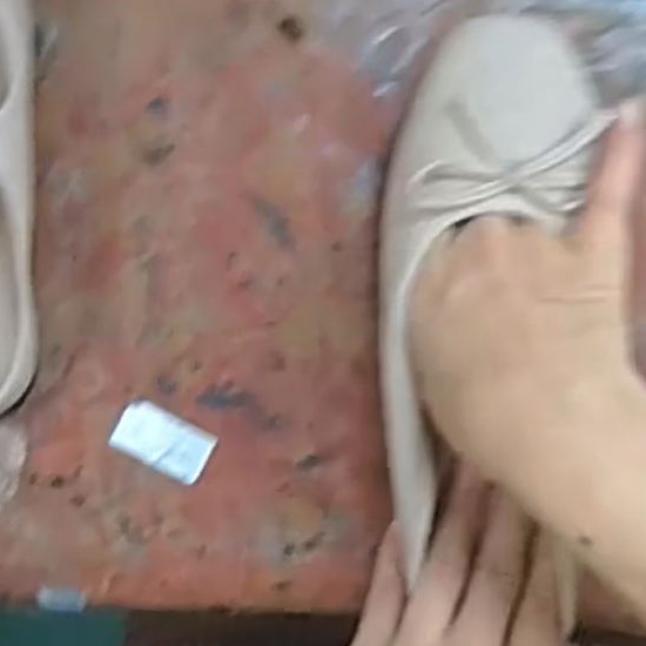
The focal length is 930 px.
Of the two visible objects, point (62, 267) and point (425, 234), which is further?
point (62, 267)

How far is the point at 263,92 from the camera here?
1.281 ft

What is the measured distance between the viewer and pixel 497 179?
352 millimetres

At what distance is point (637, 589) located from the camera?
29.4cm

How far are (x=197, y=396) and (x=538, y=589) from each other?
0.498 ft

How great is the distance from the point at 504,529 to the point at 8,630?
167.5 cm

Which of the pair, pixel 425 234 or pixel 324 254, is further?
pixel 324 254

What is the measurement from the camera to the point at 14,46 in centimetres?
35.6

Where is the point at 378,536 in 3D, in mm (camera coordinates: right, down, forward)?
(21, 87, 389)

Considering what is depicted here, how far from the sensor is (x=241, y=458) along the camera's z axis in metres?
0.392

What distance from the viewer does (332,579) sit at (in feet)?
1.286

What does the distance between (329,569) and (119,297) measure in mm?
144

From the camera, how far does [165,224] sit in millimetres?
391

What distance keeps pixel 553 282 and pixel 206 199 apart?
14.3 cm

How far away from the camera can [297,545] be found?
39.4cm

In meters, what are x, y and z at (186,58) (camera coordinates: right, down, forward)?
(-0.059, -0.112, 0.391)

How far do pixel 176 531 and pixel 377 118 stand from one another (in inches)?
7.55

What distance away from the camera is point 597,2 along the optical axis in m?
0.393

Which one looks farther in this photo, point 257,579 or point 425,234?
point 257,579

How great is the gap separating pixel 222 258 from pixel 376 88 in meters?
0.094

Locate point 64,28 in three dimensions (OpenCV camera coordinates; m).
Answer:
(-0.113, -0.128, 0.394)
